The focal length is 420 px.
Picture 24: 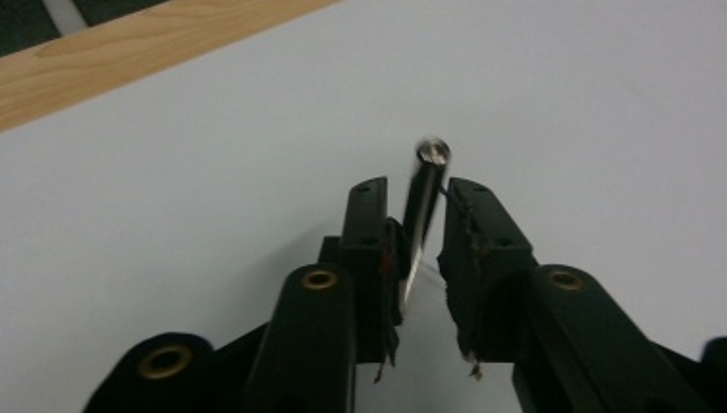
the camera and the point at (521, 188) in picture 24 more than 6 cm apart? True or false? True
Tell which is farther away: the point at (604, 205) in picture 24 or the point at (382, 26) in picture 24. The point at (382, 26) in picture 24
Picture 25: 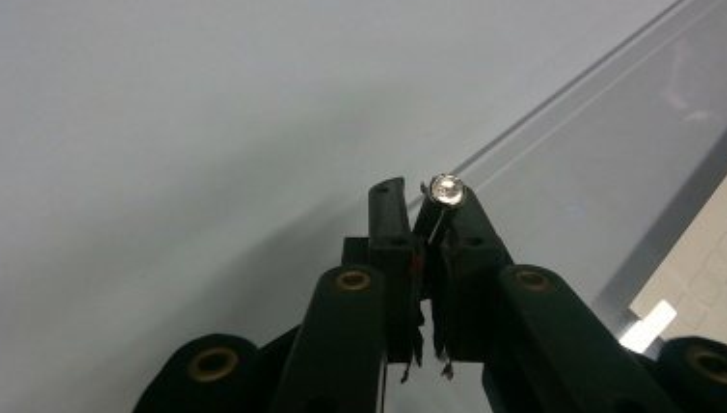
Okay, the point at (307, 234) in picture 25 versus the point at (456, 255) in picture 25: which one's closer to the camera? The point at (456, 255) in picture 25
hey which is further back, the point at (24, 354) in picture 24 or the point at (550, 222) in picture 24 The point at (550, 222) in picture 24
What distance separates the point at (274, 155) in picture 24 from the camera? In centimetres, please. 16.1 cm
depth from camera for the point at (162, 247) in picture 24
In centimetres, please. 13.9 cm
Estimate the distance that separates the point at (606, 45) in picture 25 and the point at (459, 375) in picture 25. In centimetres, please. 16.4 cm
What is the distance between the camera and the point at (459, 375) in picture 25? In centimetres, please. 11.3 cm
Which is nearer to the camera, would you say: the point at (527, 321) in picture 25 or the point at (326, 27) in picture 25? The point at (527, 321) in picture 25
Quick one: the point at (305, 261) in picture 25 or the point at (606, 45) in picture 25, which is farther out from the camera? The point at (606, 45) in picture 25
